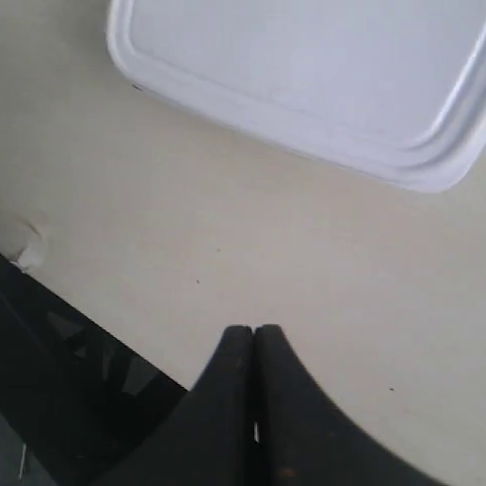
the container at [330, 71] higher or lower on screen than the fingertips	higher
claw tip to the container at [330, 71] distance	5 inches
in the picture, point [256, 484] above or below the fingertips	below
